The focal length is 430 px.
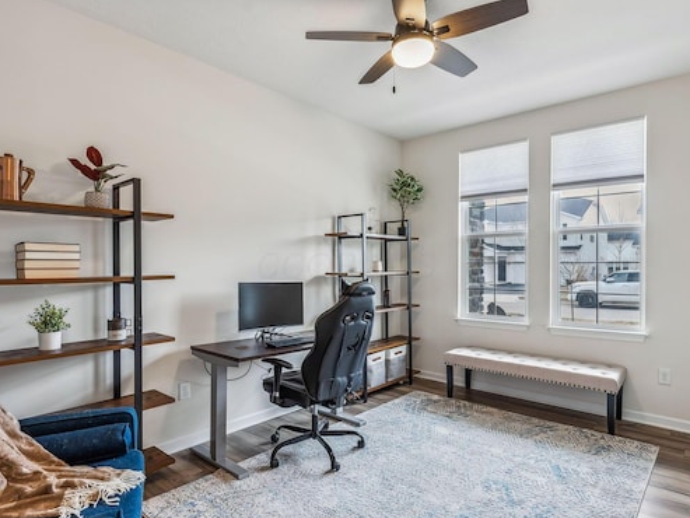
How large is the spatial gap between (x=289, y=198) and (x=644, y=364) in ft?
10.6

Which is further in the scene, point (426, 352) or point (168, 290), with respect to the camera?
point (426, 352)

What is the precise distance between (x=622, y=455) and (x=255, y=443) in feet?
8.17

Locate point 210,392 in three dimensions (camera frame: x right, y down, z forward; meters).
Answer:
(-0.95, 0.94, 3.02)

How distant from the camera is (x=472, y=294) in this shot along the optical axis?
4532mm

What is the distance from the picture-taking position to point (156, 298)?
113 inches

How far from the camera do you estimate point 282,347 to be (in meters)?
2.92

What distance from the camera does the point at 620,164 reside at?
11.8 ft

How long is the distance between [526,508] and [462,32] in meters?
2.48

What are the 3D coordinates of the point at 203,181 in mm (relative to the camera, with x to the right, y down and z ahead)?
(-1027, -564, 3142)

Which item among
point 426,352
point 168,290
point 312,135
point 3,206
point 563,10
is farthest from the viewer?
point 426,352

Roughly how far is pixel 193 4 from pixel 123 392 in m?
2.33

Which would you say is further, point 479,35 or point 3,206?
point 479,35

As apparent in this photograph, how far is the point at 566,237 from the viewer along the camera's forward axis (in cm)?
389

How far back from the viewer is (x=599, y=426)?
11.0 ft

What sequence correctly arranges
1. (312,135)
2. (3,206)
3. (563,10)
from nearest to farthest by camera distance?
(3,206) < (563,10) < (312,135)

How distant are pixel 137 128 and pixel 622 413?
4.24 metres

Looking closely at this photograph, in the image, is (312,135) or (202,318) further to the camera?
(312,135)

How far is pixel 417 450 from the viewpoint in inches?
115

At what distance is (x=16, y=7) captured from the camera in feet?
7.55

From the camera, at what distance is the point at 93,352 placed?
88.5 inches

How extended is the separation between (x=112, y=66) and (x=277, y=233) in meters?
1.63

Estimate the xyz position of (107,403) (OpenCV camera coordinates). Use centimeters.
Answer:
(-139, 85, 251)
